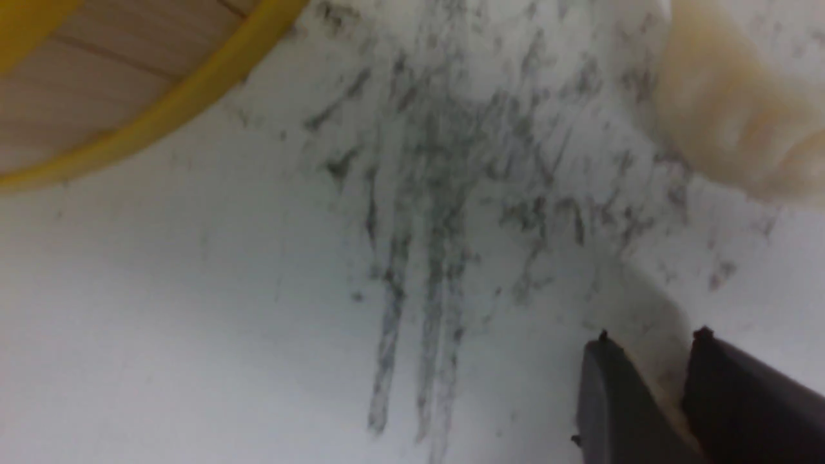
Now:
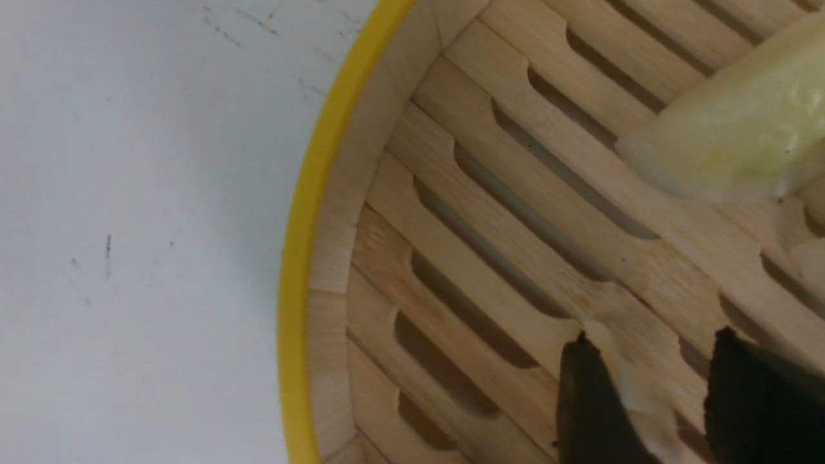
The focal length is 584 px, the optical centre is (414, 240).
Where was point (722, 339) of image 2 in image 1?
on the gripper
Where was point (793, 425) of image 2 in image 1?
on the gripper
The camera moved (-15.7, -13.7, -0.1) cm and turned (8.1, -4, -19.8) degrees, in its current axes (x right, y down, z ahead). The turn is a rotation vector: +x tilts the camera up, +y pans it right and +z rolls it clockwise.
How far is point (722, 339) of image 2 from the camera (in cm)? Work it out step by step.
Same point in image 1: it moves with the camera, so can't triangulate
Depth ≈ 11.5 cm
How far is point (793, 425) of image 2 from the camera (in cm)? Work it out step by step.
Same point in image 1: it moves with the camera, so can't triangulate
Depth ≈ 9.5 cm
